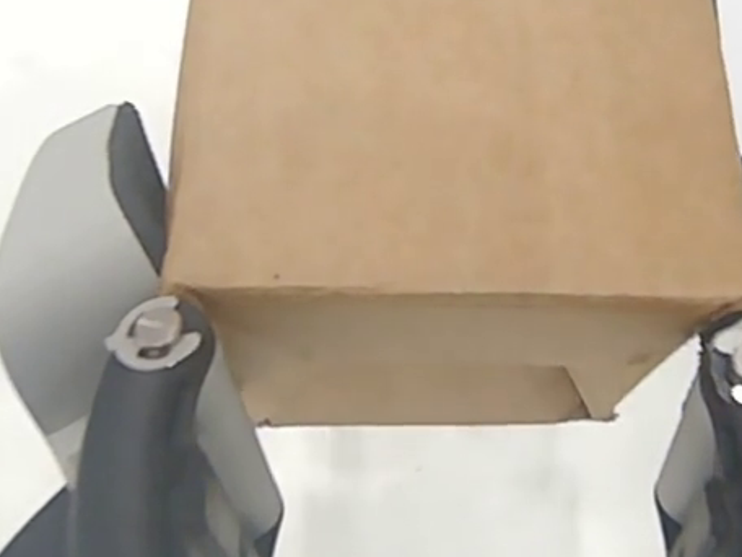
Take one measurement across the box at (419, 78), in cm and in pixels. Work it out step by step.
Real size ≈ 7.2 cm
Edges: (181, 76), (725, 82)
Size in the image = √((725 - 181)² + (82 - 76)²) = 544 px
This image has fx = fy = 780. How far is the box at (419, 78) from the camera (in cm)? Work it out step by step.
Distance = focal length · real size / size in the image = 780 · 7.2 / 544 = 10.3 cm
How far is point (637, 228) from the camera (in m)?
0.096
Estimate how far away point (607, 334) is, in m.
0.102
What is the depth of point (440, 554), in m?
0.278
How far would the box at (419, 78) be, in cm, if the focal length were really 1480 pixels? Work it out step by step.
Distance = focal length · real size / size in the image = 1480 · 7.2 / 544 = 19.6 cm
